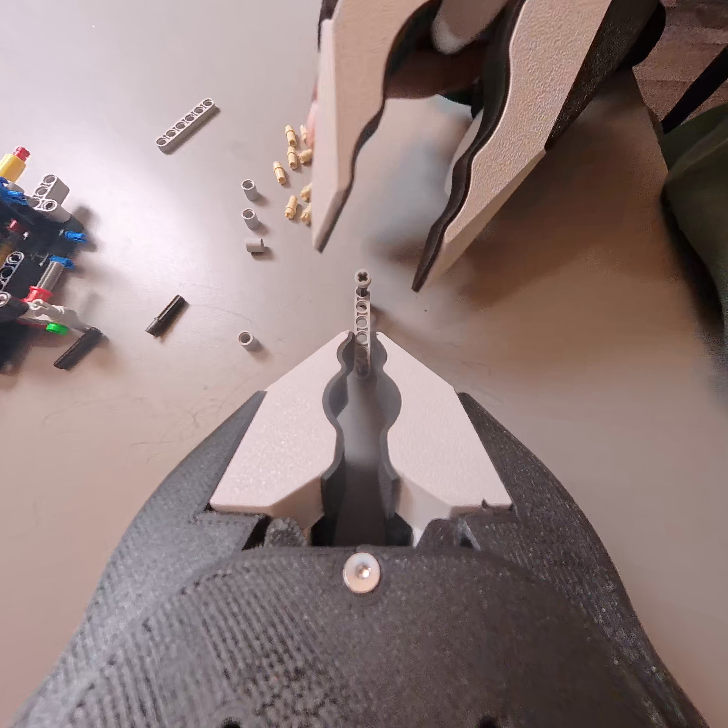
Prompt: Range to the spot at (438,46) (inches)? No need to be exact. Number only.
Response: 5

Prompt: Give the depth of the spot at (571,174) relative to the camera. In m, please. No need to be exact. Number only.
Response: 0.19

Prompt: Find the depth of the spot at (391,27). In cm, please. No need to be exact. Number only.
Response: 9

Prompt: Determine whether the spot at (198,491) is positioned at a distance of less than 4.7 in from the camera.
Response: yes

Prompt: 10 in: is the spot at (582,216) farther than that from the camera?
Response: no

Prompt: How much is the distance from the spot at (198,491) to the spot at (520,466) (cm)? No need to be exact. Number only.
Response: 7

